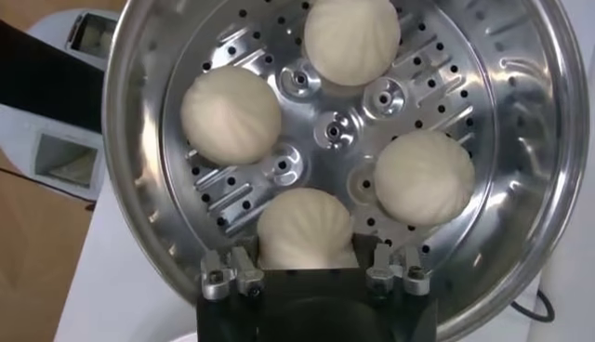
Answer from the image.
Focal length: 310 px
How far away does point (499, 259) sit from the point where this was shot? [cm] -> 20.3 cm
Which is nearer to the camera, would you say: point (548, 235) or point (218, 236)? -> point (548, 235)
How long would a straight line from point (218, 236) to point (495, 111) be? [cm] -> 24.8 cm
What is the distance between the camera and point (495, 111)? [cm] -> 24.8 cm
